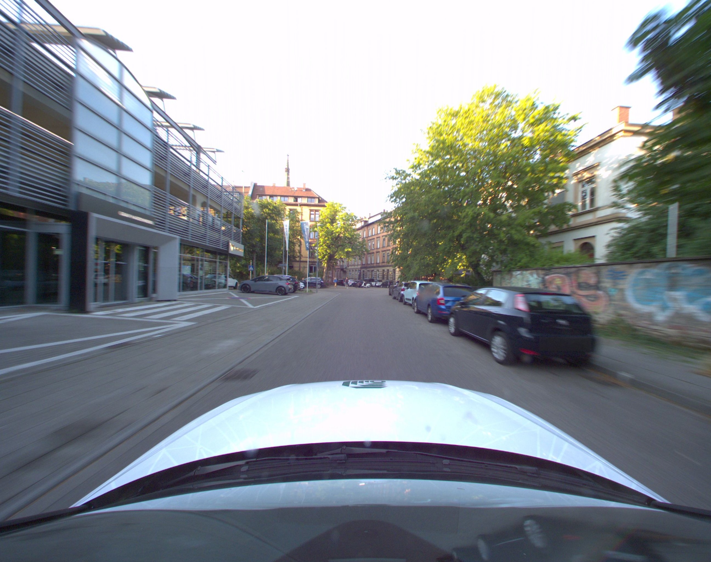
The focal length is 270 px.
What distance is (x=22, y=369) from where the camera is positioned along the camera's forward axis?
13.4 ft

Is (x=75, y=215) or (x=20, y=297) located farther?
(x=75, y=215)

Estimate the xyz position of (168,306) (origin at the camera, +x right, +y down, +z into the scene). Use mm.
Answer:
(-8095, 1125, 11186)

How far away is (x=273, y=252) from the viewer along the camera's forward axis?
1128 inches

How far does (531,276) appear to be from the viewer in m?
11.8

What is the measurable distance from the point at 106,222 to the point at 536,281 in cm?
1631

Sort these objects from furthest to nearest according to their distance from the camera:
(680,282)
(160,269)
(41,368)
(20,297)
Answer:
(160,269) → (20,297) → (680,282) → (41,368)

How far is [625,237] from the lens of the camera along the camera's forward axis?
1060 centimetres

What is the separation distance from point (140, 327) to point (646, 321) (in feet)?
44.2

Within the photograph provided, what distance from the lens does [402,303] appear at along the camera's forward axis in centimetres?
1746

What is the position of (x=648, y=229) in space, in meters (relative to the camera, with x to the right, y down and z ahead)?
(10.56, -1.82, 9.75)

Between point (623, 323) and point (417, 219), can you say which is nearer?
point (623, 323)

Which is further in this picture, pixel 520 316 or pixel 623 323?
pixel 623 323

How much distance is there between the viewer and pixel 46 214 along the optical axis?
9.53 m

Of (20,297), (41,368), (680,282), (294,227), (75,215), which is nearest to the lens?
(41,368)

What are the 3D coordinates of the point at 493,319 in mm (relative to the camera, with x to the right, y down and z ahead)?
(2710, 795, 5405)

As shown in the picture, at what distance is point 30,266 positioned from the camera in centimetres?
830

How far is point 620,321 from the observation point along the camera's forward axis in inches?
300

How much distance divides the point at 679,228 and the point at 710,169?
27.4 ft

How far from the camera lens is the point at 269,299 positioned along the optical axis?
1719cm

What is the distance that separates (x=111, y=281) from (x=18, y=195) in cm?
523

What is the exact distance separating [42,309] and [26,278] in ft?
3.43

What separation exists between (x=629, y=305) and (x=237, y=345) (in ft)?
34.6
